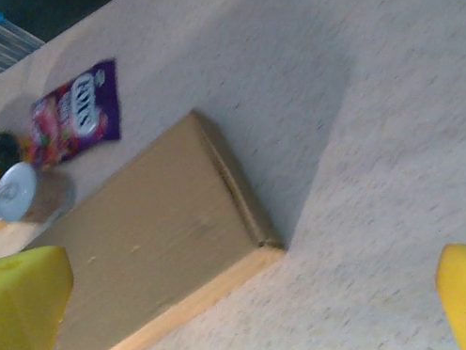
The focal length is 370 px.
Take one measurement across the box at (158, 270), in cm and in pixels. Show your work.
Real span: about 16.6 cm
Edges: (101, 188), (191, 318)
Apparent span = sqrt((191 - 101)^2 + (318 - 188)^2) = 158 px
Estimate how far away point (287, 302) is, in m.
0.332
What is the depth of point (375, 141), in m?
0.342
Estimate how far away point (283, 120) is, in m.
0.391
